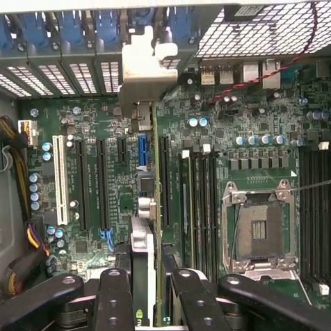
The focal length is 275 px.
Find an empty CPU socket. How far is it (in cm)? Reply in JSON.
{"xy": [259, 229], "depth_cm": 27.9}
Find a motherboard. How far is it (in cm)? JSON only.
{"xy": [108, 174], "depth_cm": 27.3}
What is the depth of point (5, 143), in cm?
22.5
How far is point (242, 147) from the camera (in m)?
0.275
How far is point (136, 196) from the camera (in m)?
0.275
